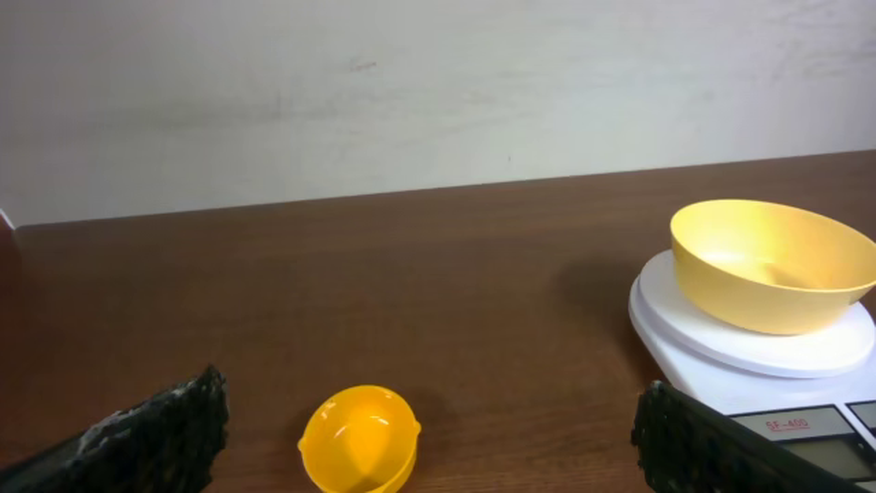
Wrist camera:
Which side edge, left or right, would the bowl at <774, 264> leave the frame through if it took the shortest horizontal path out?
right
Where would the bowl at <774, 264> land, top or bottom, once the image is given a quarter-turn counterclockwise?
top
